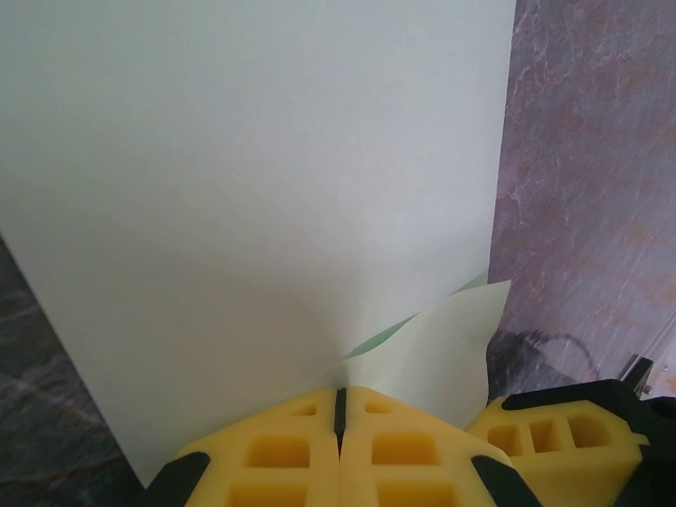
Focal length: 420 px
Relative to the sheet at 254,180, the spot at 587,480 is further back by 0.056 m.
Relative to the spot at 425,221, the spot at 528,151 is further back by 0.023 m.
The camera depth at the spot at 348,82 is 0.068 m.
The spot at 320,151 lies at roughly 0.069 m from the camera.
From the viewpoint of this photo, the spot at 289,439 is 0.070 m away.
Along the camera's viewing axis, the spot at 295,54 is 0.060 m out.
